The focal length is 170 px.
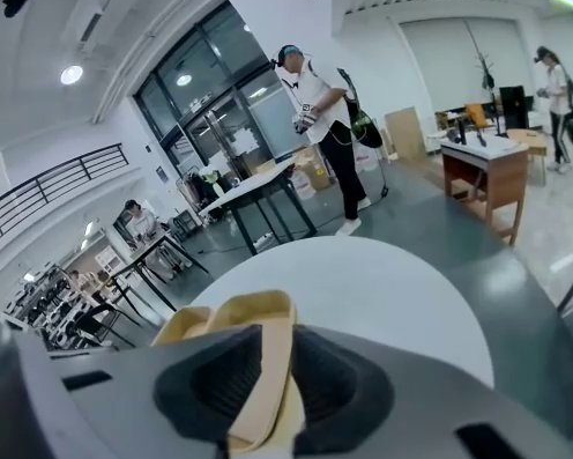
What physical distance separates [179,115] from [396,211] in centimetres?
485.3

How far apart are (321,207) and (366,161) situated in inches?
47.35

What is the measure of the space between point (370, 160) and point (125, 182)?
561.4cm

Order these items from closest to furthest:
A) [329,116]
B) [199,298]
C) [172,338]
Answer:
[172,338] < [199,298] < [329,116]

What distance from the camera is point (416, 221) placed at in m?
1.21

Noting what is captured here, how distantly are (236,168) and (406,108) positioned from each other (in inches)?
144.23

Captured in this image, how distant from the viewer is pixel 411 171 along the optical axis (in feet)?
6.32

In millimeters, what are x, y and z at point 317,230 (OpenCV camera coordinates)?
(298, 11, 1689)

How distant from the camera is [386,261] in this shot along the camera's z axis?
0.24m

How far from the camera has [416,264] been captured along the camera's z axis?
212 millimetres

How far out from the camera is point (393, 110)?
8.170ft

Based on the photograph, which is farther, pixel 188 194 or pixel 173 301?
pixel 188 194

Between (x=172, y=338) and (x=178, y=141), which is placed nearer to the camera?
(x=172, y=338)

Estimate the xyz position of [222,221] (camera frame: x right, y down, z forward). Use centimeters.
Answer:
(-155.7, -20.5, 409.4)

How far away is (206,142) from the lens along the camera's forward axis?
12.155 feet

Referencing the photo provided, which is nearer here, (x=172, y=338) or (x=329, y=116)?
(x=172, y=338)

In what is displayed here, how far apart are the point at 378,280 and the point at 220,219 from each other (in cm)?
453.7

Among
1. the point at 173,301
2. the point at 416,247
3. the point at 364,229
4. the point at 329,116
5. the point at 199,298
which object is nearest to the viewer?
the point at 199,298

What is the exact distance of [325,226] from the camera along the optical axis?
1750 mm

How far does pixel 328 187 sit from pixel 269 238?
1.32 meters

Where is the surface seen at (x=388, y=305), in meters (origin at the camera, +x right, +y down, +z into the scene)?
(0.127, 0.092, 0.188)

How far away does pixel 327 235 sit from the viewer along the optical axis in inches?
62.98

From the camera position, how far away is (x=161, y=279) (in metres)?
2.48
